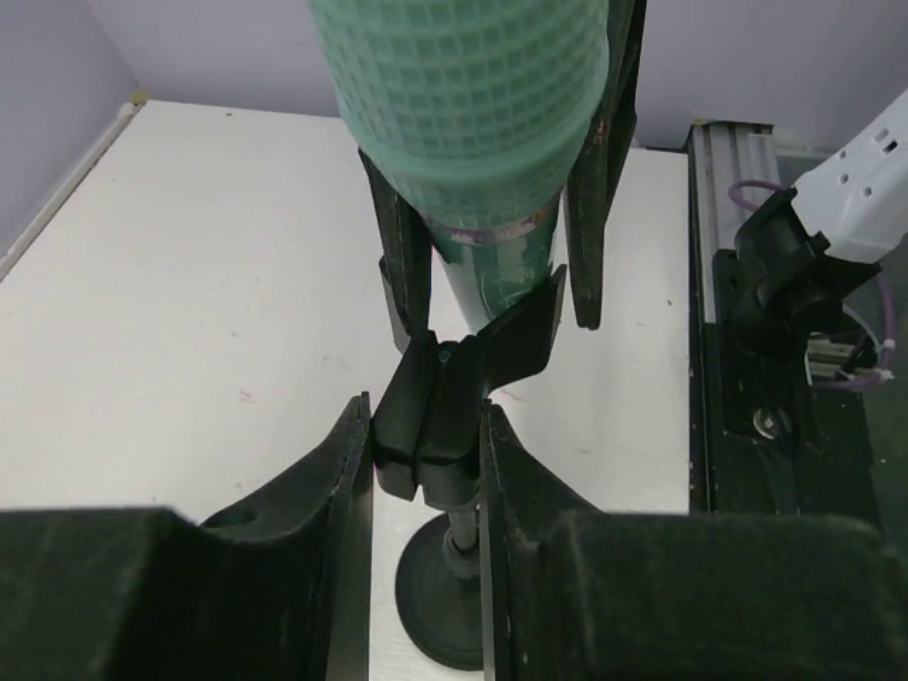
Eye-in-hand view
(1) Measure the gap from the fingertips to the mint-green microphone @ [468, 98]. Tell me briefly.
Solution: The distance from the fingertips to the mint-green microphone @ [468, 98] is 89 millimeters.
